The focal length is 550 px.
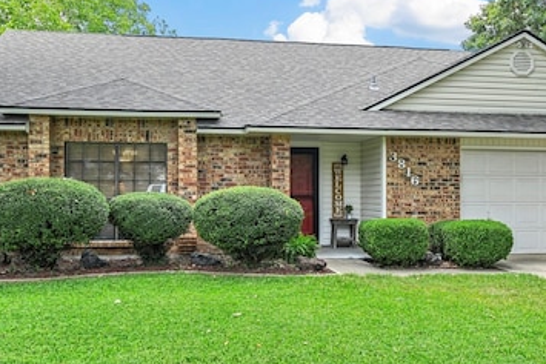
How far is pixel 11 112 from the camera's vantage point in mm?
9790

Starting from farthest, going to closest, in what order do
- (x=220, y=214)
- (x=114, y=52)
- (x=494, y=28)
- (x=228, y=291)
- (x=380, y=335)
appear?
1. (x=494, y=28)
2. (x=114, y=52)
3. (x=220, y=214)
4. (x=228, y=291)
5. (x=380, y=335)

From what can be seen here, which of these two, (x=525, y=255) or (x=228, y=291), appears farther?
(x=525, y=255)

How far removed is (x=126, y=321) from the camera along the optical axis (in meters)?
5.61

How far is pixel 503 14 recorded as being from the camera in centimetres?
1825

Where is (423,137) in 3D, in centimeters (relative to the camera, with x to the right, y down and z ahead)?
(307, -90, 1101)

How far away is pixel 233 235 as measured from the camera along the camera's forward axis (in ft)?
28.0

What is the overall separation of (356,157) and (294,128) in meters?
2.44

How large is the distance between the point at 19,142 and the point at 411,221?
24.0 ft

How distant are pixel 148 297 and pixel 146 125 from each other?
454 centimetres

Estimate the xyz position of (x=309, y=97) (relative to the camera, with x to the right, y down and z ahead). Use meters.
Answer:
(0.84, -1.87, 12.23)

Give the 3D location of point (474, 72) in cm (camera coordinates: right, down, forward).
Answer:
(434, -234, 1166)

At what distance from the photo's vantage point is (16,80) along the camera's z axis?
38.8 ft

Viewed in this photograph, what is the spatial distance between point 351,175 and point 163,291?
6.27 m

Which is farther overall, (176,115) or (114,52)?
(114,52)

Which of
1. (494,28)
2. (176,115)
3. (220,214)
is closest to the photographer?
(220,214)

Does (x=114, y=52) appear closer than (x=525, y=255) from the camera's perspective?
No

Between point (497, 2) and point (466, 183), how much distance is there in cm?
1019

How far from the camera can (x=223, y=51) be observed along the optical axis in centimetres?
1503

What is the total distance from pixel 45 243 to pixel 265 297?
3.60m

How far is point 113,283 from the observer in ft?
25.3

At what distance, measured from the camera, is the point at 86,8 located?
27.1 metres

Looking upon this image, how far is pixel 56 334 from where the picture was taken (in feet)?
17.1
